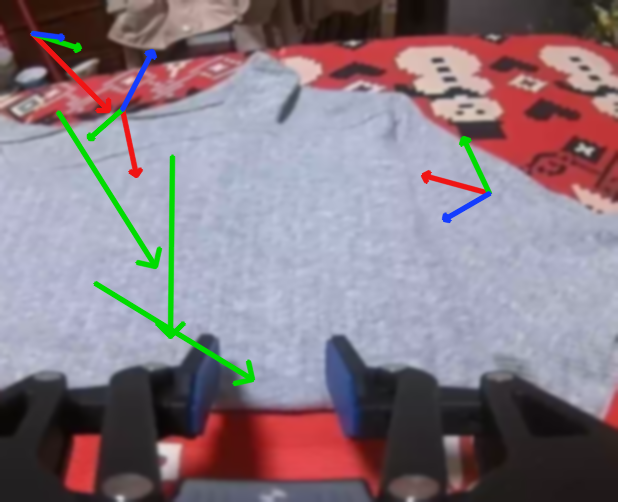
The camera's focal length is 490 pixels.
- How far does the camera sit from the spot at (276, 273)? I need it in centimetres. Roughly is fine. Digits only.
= 21
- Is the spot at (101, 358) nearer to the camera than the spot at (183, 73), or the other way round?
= spot at (101, 358)
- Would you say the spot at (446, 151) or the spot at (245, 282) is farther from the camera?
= spot at (446, 151)
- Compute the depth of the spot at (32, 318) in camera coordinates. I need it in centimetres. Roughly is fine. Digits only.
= 20
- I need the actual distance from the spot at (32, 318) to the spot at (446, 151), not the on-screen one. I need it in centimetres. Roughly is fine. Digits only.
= 23
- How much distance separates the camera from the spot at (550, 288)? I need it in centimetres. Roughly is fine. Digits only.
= 19
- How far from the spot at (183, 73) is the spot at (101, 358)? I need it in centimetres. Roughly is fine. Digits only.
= 28
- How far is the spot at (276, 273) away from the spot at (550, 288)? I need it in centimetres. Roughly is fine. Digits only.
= 12
